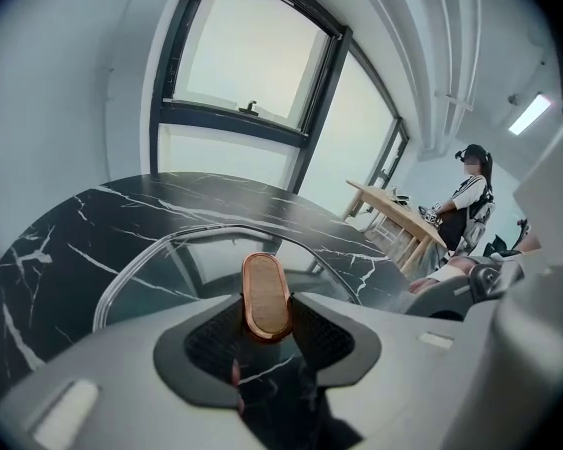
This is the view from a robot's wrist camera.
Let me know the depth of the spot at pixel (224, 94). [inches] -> approx. 22.2 inches
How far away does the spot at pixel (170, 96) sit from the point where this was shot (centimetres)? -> approx. 39.1 centimetres
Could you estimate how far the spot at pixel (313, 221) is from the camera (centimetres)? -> approx. 38.2 centimetres
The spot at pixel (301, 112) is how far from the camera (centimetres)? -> approx. 86.0 centimetres
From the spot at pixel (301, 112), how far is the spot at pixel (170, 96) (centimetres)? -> approx. 77.9 centimetres
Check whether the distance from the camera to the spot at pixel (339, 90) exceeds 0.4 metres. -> yes
